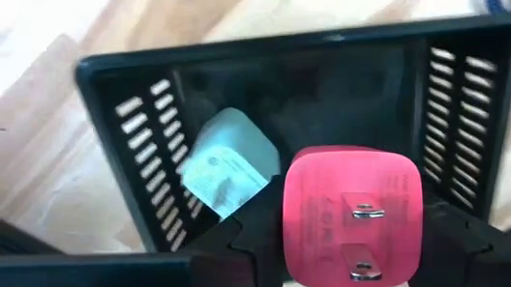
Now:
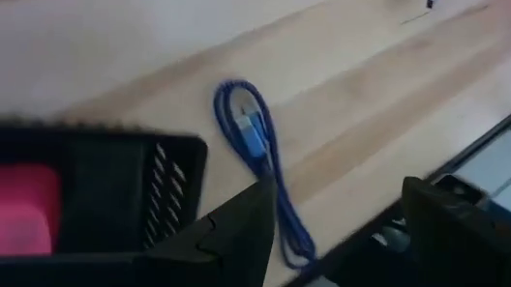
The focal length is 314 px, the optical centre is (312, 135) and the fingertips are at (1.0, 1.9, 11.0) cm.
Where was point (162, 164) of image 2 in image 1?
[444, 64]
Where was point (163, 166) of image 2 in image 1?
[447, 65]
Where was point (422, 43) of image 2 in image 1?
out of view
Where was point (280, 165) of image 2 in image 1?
out of view
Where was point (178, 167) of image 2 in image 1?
[477, 58]
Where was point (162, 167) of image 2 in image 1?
[445, 67]
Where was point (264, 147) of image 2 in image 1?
out of view
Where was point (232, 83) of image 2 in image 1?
out of view
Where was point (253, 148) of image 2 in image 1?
out of view
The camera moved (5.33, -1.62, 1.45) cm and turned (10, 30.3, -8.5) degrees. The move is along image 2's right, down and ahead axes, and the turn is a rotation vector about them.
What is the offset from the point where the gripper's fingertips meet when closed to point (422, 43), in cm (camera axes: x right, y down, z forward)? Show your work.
Match in image 1: out of view, so can't triangulate
Depth: about 23.7 cm
Right of the camera = (x - centre x) * depth / focal length = (422 - 312) * 23.7 / 314 = 8.3 cm
Down from the camera = (y - centre y) * depth / focal length = (43 - 135) * 23.7 / 314 = -6.9 cm
Offset = (right, down, depth) - fingertips = (8.3, -6.9, 23.7) - (1.0, 1.9, 11.0) = (7.3, -8.8, 12.7) cm
Is that point where the fingertips would close? no
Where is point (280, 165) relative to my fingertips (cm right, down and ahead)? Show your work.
Match in image 1: out of view, so can't triangulate
Depth: about 19.3 cm
Right of the camera = (x - centre x) * depth / focal length = (280 - 312) * 19.3 / 314 = -2.0 cm
Down from the camera = (y - centre y) * depth / focal length = (165 - 135) * 19.3 / 314 = 1.8 cm
Offset = (right, down, depth) - fingertips = (-2.0, 1.8, 19.3) - (1.0, 1.9, 11.0) = (-3.0, -0.1, 8.3) cm
Is that point where the fingertips would close? no
